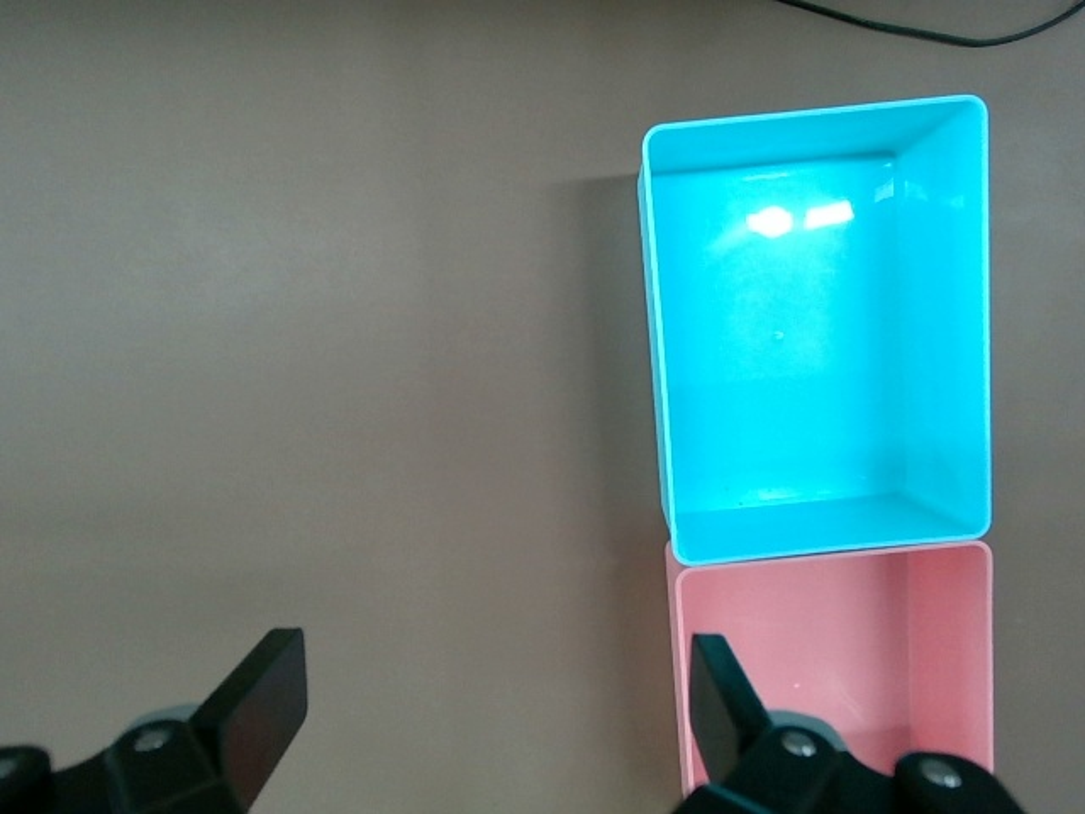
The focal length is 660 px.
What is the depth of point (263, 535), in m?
0.59
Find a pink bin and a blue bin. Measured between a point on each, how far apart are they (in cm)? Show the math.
Pink bin: at (868, 643), depth ~ 59.6 cm
Blue bin: at (816, 238), depth ~ 56.1 cm
Gap across the image ~ 36.7 cm
Depth gap = 59.6 - 56.1 = 3.5 cm
Total distance = sqrt(gap across the image**2 + depth gap**2) = sqrt(36.7**2 + 3.5**2) = 36.9 cm
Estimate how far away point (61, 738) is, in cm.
61.7
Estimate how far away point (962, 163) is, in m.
0.47
